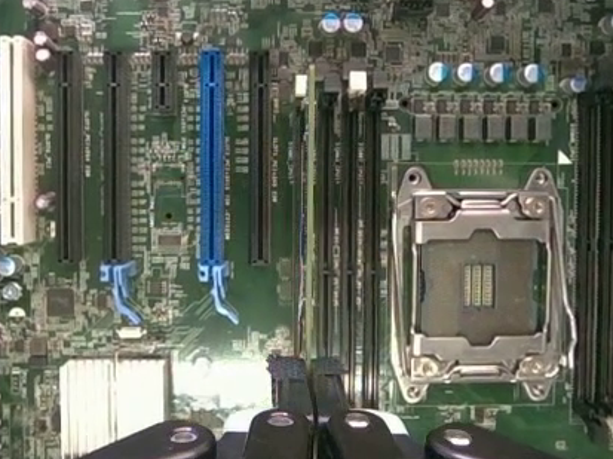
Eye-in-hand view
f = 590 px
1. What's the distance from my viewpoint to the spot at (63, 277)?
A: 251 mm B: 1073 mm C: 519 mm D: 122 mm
A: 251 mm
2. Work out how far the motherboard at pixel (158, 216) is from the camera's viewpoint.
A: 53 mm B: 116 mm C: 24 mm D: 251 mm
D: 251 mm
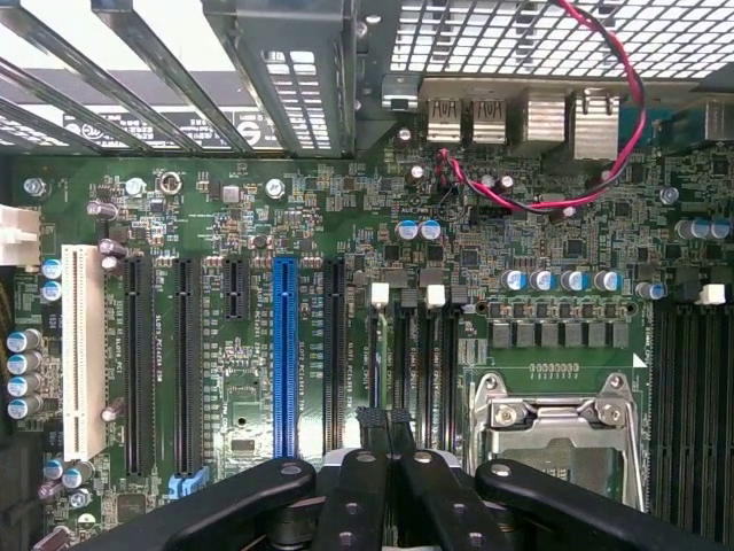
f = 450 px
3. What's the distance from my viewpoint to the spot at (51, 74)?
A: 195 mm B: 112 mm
B: 112 mm
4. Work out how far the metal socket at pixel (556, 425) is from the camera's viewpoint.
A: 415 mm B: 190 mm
B: 190 mm
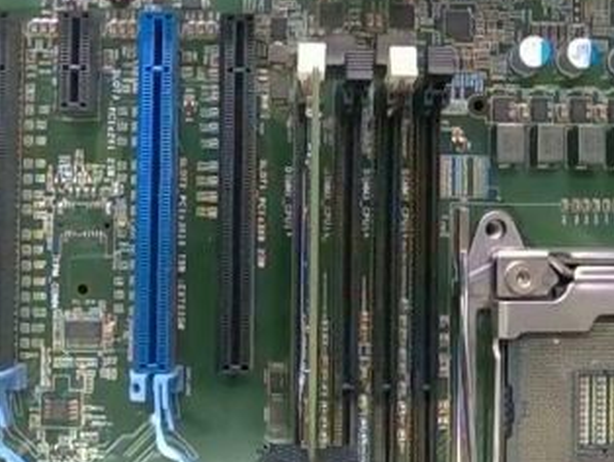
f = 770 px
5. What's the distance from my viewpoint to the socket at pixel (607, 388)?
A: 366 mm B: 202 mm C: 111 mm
B: 202 mm
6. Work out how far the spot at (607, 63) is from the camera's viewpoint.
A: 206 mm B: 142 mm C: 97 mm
A: 206 mm
